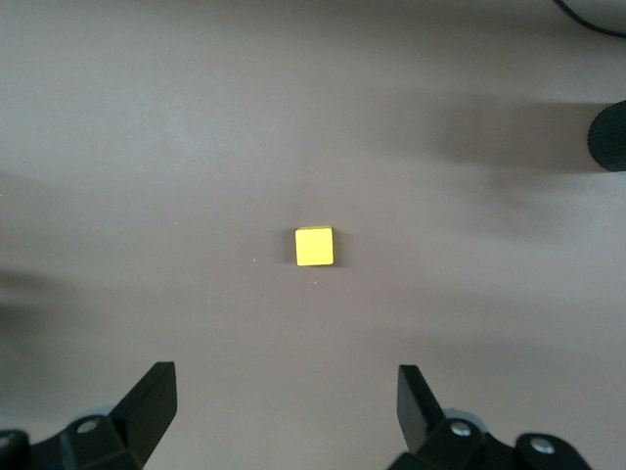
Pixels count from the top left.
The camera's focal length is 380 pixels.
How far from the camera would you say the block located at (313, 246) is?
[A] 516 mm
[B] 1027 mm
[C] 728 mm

A

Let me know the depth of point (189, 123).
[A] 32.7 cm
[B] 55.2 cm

B

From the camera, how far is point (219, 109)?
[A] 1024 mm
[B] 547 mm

B

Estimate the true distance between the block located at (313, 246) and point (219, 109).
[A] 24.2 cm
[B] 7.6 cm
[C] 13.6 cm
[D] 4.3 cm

A

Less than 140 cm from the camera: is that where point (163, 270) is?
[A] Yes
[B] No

A

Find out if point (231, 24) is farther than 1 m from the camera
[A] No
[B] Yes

A

